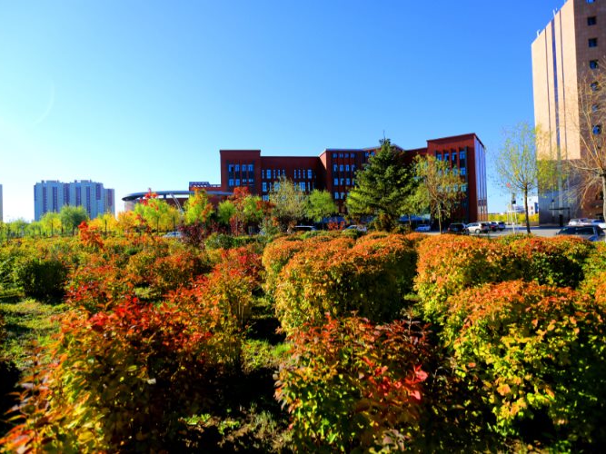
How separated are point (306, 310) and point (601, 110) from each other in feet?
56.5

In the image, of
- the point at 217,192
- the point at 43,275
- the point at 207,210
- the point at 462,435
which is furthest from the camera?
the point at 217,192

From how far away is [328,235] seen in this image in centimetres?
1700

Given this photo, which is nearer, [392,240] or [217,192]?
[392,240]

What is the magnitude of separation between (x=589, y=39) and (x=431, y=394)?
60.1m

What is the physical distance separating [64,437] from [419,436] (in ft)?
6.47

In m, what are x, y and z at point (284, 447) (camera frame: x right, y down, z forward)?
(-0.18, 2.10, 3.00)

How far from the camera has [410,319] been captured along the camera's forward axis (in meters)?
2.88

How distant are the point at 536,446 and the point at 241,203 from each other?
85.2 feet

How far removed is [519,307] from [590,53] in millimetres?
57634

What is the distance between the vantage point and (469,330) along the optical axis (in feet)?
10.2

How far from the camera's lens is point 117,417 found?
198 centimetres

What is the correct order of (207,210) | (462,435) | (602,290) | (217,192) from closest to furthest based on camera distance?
(462,435) → (602,290) → (207,210) → (217,192)

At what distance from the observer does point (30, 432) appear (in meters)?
1.65

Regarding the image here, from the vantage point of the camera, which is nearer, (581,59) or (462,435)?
(462,435)

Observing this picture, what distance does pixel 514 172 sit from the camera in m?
20.0

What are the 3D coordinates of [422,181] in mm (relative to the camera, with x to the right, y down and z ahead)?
(12248, -4776, 32759)

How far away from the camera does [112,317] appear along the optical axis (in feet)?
8.29

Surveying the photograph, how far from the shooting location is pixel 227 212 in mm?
39958

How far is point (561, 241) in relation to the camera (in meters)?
7.22

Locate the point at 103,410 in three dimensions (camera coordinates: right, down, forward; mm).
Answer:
(-1300, 1193, 2007)

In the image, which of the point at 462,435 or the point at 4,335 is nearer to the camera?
the point at 462,435

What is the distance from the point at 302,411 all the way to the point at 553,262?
7.15 meters
